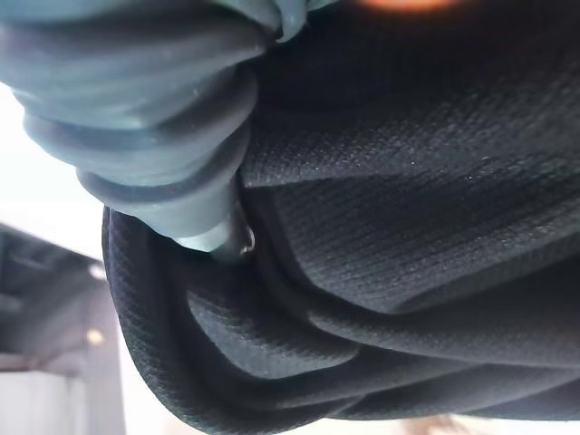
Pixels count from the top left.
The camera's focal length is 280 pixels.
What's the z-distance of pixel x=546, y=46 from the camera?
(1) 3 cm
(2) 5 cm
(2)
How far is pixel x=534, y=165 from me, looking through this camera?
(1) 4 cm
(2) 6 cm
(2)
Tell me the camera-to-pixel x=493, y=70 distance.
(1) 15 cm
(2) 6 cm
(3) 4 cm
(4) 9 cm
(2)
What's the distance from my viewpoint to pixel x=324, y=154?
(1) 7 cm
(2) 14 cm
(1)
